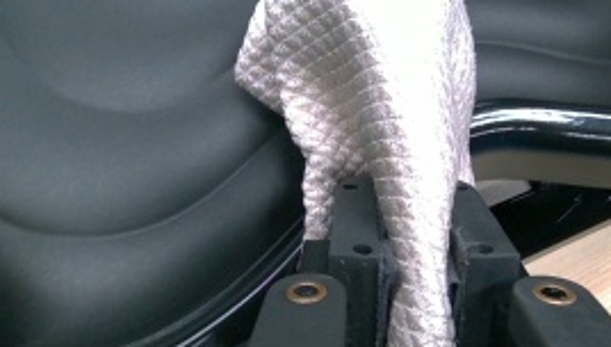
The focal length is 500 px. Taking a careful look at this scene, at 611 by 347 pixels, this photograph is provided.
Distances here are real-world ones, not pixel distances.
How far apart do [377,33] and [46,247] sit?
9.9 centimetres

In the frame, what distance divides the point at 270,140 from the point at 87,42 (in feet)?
0.192

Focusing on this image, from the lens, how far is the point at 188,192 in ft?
0.450

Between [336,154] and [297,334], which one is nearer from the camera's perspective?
[297,334]

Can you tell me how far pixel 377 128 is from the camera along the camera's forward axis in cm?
8.9

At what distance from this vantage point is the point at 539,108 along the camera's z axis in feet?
0.414

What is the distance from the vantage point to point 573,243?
0.227m

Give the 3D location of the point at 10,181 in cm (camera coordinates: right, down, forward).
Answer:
(-7.5, 0.2, 13.3)

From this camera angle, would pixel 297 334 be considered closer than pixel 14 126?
Yes

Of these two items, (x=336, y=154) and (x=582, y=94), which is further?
(x=582, y=94)

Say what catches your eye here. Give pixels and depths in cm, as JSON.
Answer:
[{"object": "white cloth", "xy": [384, 90], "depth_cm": 8.7}]

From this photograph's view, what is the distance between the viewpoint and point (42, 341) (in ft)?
0.416

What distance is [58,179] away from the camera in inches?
5.29

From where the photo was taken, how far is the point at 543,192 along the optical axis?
233 millimetres

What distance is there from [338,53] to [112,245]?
0.079 metres

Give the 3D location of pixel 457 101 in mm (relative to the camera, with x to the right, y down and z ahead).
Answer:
(30, -14, 95)

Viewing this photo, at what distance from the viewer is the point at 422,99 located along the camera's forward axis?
0.085m

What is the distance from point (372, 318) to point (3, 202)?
104mm
